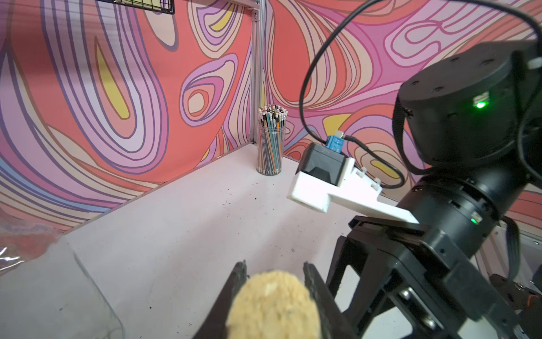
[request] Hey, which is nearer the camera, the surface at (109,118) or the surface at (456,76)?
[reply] The surface at (456,76), I think.
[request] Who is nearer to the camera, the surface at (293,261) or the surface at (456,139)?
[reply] The surface at (456,139), by the look of it.
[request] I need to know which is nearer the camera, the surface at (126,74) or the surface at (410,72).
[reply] The surface at (126,74), I think.
